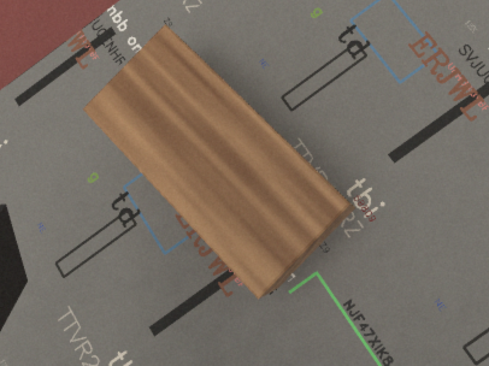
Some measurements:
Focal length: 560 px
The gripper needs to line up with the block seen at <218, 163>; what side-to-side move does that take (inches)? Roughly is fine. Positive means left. +1
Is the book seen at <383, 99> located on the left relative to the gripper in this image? nope
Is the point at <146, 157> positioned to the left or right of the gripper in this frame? left
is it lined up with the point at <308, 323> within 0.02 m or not nope
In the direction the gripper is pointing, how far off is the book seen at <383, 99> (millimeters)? 55
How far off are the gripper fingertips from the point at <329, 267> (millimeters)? 44
